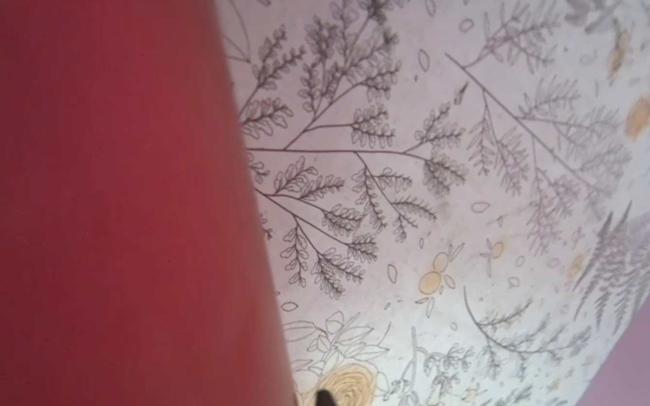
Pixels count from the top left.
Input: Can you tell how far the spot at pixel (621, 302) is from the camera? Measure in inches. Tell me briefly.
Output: Seen from the camera, the spot at pixel (621, 302) lies at a depth of 10.4 inches.
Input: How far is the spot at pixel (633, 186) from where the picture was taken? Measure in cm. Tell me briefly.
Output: The spot at pixel (633, 186) appears at a camera distance of 21.9 centimeters.
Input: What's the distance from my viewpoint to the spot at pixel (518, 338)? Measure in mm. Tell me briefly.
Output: From where the picture was taken, the spot at pixel (518, 338) is about 208 millimeters away.
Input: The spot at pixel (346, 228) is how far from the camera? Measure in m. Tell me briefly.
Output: Along the camera's viewing axis, the spot at pixel (346, 228) is 0.125 meters out.
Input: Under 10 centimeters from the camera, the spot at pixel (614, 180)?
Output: No
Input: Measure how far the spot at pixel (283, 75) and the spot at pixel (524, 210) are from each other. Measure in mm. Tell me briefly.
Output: The distance from the spot at pixel (283, 75) to the spot at pixel (524, 210) is 139 millimeters.
